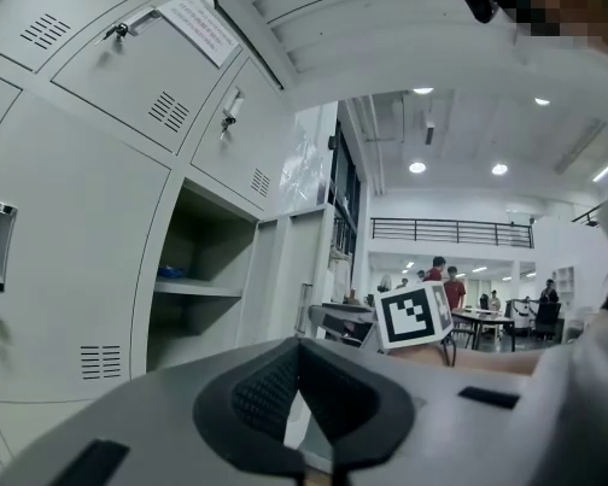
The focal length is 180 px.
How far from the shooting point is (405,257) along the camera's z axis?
5.644 metres

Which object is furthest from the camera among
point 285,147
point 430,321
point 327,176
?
point 327,176

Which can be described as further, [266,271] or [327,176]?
[327,176]

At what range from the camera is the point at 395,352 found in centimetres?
17.9

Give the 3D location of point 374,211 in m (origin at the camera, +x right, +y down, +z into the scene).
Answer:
(2.541, -1.138, 6.346)

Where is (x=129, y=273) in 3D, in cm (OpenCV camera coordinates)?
(-27.5, 4.6, 21.8)

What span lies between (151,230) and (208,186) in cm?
15.0

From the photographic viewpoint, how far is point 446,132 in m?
3.694

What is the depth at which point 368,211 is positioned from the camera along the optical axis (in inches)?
228.75

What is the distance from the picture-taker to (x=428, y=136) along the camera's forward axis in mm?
3746

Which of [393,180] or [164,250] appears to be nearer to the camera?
[164,250]

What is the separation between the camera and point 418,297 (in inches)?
6.91

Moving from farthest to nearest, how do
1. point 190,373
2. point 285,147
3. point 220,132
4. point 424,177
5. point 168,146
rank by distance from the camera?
point 424,177
point 285,147
point 220,132
point 168,146
point 190,373

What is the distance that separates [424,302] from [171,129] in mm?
471

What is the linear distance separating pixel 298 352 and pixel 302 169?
869 millimetres

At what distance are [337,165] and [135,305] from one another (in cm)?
394.8

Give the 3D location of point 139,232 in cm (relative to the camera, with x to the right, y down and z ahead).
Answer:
(-26.5, -2.0, 23.3)

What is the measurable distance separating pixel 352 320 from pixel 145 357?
0.360 metres

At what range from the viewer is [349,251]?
4.808 metres

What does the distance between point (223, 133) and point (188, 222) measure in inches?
17.53

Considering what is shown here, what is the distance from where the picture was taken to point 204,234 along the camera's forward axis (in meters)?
0.691

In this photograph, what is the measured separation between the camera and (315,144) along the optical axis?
1.912 meters

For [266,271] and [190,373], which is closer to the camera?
[190,373]
